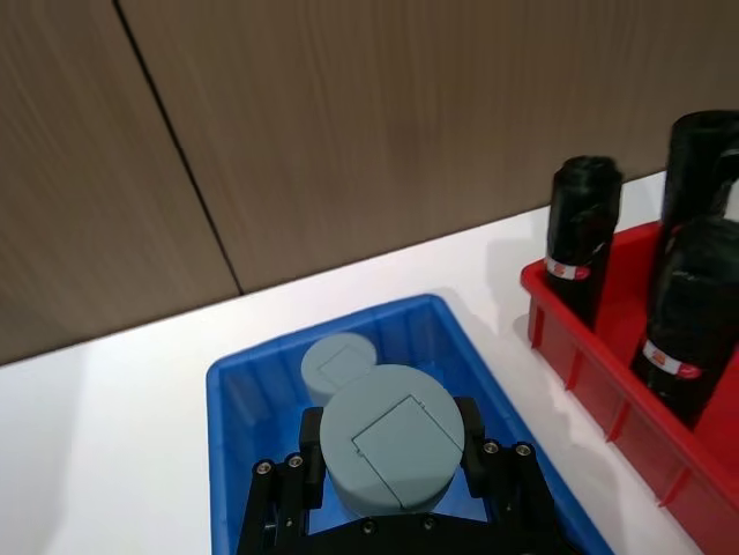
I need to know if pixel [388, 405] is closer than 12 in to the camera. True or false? true
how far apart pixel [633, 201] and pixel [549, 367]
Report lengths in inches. 10.9 in or so.
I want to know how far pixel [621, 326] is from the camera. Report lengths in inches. Close to 14.7 in.
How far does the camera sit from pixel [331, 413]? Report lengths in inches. 6.4 in, roughly.
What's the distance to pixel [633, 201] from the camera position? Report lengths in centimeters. Roughly 52.2 cm from the viewpoint.
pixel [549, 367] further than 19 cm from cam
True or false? true
